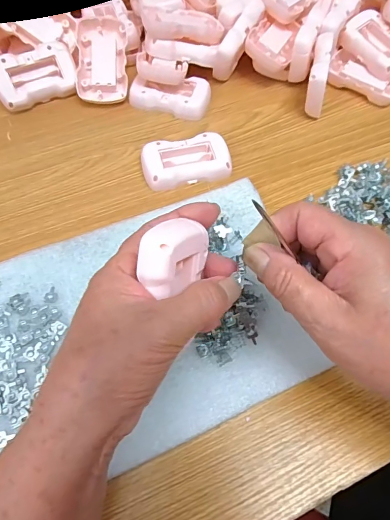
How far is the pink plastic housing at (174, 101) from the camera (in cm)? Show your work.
Edge pixels: (130, 87), (209, 101)
Actual span ≈ 9.0 cm
Span in pixels = sqrt((209 - 130)^2 + (101 - 87)^2) = 80 px
Focal length ≈ 380 px
Depth = focal length * actual span / span in pixels = 380 * 9.0 / 80 = 42.8 cm
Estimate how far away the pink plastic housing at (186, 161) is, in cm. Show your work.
Edge pixels: (141, 168), (229, 152)
Actual span ≈ 8.9 cm
Span in pixels = sqrt((229 - 141)^2 + (168 - 152)^2) = 89 px
Depth = focal length * actual span / span in pixels = 380 * 8.9 / 89 = 38.0 cm
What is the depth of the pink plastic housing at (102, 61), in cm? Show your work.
Edge pixels: (102, 18), (102, 104)
Actual span ≈ 9.6 cm
Span in pixels = 104 - 18 = 86 px
Depth = focal length * actual span / span in pixels = 380 * 9.6 / 86 = 42.4 cm
